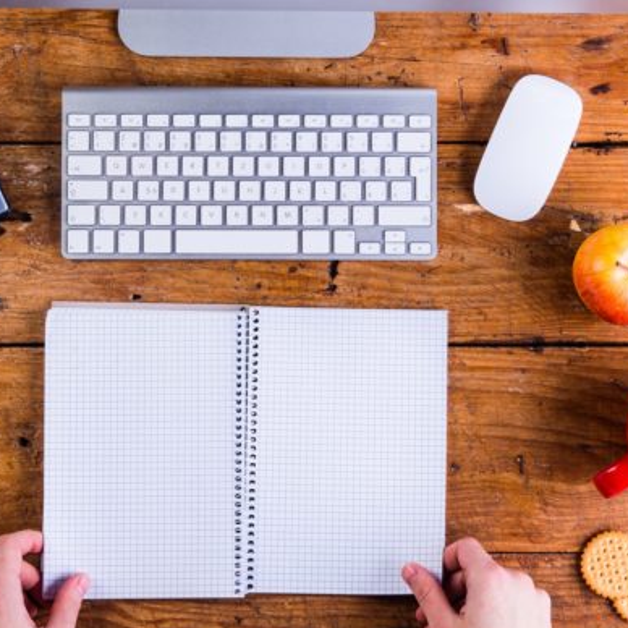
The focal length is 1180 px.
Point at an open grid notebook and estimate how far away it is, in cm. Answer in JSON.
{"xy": [243, 450], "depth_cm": 87.3}
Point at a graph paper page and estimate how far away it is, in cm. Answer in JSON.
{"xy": [140, 450], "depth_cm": 86.8}
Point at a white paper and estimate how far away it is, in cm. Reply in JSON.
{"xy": [348, 447], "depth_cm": 87.5}
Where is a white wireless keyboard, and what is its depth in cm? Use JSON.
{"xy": [246, 172], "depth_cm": 88.1}
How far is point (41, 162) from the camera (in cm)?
90.4
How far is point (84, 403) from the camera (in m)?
0.868
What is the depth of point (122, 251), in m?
0.875
